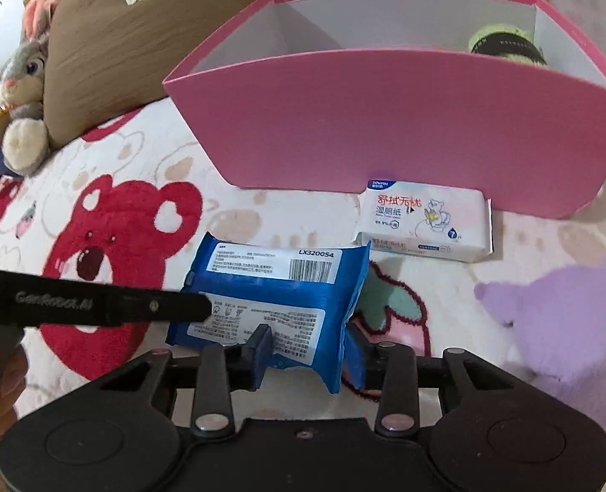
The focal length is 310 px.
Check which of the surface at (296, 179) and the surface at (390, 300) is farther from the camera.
the surface at (296, 179)
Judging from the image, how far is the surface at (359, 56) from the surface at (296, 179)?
0.113 m
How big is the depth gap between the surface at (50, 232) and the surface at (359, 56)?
0.204 m
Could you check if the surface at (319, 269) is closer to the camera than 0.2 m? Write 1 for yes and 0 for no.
1
